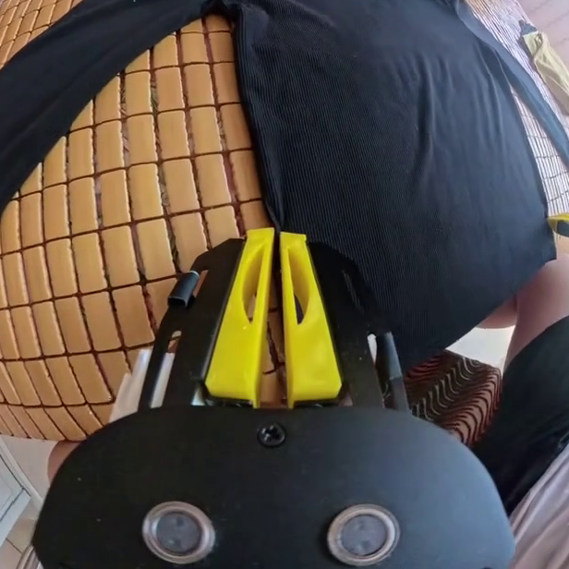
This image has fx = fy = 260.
Give the pixel coordinates of the bamboo mat. Not visible? Then just say "null".
<141, 185>
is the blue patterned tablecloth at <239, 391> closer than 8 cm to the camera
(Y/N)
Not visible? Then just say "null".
null
Locate a black shirt with one point. Not visible? Then just say "null".
<380, 101>
